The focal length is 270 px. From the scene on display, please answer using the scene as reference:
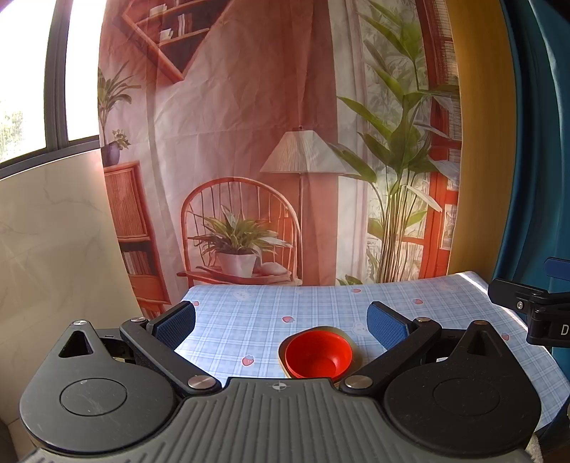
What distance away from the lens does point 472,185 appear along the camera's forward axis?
0.636 m

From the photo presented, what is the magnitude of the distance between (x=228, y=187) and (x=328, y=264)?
381 millimetres

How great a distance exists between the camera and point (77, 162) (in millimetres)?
838

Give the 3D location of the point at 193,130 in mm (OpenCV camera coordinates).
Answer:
(-255, -320, 734)

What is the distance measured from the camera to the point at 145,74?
664 millimetres

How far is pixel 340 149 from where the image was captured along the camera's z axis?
0.687m

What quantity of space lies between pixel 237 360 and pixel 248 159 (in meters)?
0.525

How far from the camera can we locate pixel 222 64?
639 millimetres

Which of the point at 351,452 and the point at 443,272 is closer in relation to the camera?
the point at 351,452

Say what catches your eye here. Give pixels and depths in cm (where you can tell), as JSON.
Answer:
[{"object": "pale wall", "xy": [53, 232], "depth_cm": 80.3}, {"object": "blue checked tablecloth", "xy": [249, 313], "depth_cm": 63.4}, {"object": "blue curtain", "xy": [534, 142]}, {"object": "olive-tan plate", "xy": [347, 335]}, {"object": "red bowl", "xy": [318, 354], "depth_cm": 47.2}]

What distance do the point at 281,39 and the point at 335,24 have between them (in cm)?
15.5

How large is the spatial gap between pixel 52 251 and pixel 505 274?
5.587 feet

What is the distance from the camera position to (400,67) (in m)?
0.567

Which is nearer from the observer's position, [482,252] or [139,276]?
[482,252]

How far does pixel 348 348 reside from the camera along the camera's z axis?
1.454ft

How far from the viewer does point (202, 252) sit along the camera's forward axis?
881 mm

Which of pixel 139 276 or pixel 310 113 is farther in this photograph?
pixel 139 276

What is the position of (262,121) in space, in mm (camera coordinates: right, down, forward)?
(-48, -320, 696)
